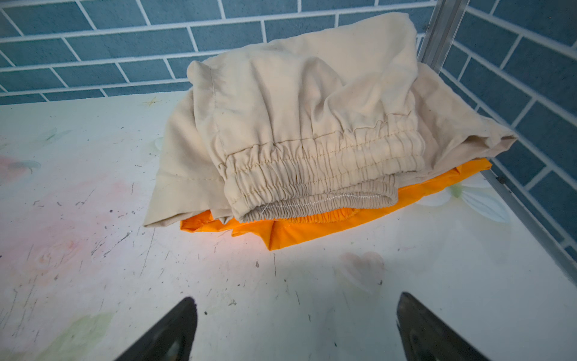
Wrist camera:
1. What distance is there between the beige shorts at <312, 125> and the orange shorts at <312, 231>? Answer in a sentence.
The Euclidean distance from the beige shorts at <312, 125> to the orange shorts at <312, 231> measures 0.089 metres.
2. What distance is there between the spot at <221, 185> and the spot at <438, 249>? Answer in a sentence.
The Euclidean distance from the spot at <221, 185> to the spot at <438, 249> measures 0.190 metres.
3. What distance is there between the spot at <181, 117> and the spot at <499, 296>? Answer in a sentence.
The Euclidean distance from the spot at <181, 117> to the spot at <499, 296> measures 0.285 metres.
